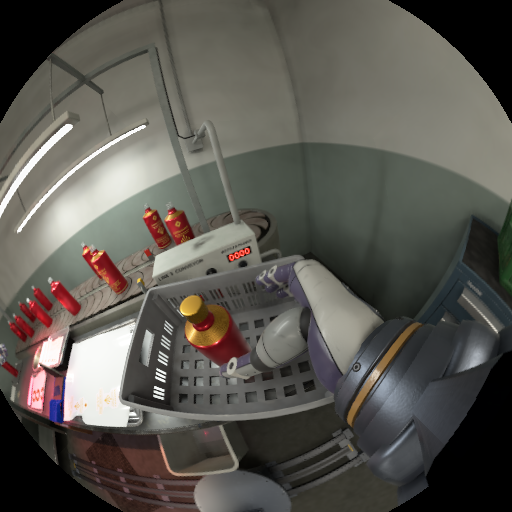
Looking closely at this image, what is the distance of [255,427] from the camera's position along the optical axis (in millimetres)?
666

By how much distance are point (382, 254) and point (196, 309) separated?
110.6cm

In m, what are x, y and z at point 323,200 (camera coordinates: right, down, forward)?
(0.532, -0.437, 1.251)

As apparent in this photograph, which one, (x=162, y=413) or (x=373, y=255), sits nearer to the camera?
(x=162, y=413)

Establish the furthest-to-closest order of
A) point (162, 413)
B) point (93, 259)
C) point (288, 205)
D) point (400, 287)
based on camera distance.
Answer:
point (288, 205) → point (400, 287) → point (93, 259) → point (162, 413)

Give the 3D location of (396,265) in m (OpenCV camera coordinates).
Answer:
(0.840, 0.057, 0.800)

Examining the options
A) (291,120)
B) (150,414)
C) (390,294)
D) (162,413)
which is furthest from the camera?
(291,120)

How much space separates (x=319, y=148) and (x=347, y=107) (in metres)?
0.402

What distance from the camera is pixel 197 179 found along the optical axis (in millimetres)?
1013

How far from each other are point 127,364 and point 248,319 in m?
0.328

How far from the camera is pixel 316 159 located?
3.587 feet

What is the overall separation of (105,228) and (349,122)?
168.4cm

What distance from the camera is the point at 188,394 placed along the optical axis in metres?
0.303

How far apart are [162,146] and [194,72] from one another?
0.549 metres

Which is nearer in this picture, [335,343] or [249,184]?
[335,343]

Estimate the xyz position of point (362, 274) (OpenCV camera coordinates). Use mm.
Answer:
(804, 140, 1137)

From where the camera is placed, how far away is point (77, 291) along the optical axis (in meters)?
0.688

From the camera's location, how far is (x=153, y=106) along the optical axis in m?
0.631

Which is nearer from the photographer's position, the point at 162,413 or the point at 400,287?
the point at 162,413

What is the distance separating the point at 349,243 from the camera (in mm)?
1166

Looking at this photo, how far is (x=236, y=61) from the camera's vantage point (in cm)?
61.4

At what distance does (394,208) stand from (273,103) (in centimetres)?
103.8

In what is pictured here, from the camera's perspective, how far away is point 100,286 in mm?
665
